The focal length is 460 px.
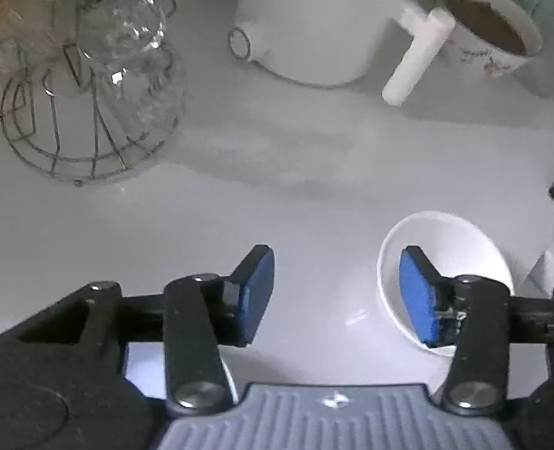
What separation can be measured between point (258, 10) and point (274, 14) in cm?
2.1

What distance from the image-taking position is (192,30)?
45.8cm

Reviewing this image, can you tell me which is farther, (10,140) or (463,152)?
(463,152)

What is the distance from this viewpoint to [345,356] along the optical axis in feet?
1.101

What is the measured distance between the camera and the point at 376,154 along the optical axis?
0.434m

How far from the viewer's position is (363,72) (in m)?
0.460

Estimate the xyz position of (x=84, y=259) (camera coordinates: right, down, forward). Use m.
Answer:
(-0.143, 0.029, 0.326)

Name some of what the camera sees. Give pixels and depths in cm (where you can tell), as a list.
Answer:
- glossy white counter [314,156]: 41.7 cm
- domed wire rack [90,125]
- matte white electric pot [333,7]: 35.8 cm

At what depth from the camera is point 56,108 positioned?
0.374 metres

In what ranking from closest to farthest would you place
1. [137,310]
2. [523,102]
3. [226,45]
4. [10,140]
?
[137,310] → [10,140] → [226,45] → [523,102]

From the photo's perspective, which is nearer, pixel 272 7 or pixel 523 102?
pixel 272 7

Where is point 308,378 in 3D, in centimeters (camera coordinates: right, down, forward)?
(2.0, 11.0, 32.3)

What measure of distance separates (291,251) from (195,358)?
292 millimetres

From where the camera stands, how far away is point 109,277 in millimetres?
325

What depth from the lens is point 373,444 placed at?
5.5 centimetres

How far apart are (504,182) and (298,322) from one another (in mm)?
278

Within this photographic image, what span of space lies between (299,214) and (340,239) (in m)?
0.039

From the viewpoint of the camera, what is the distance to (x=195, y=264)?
34.6 centimetres
